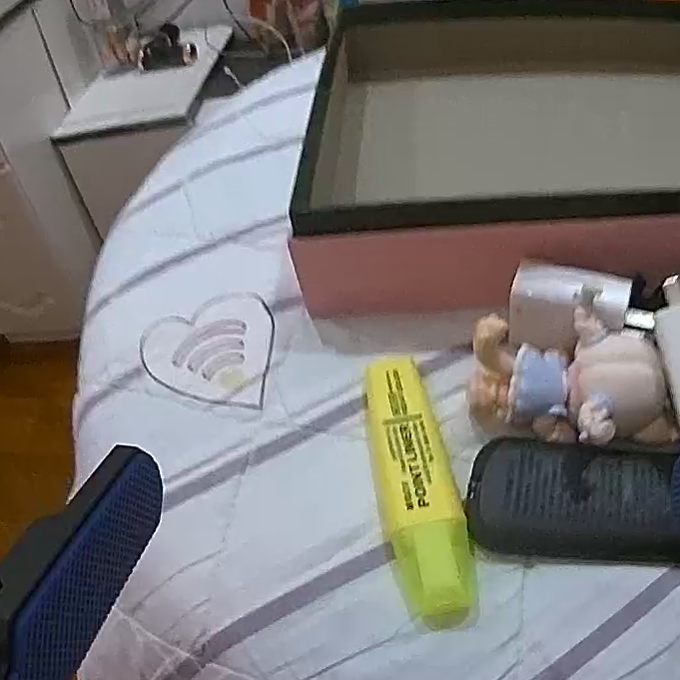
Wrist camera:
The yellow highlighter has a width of 1.1 inches.
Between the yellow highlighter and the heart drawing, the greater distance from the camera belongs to the heart drawing.
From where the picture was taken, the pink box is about 14.7 inches away.
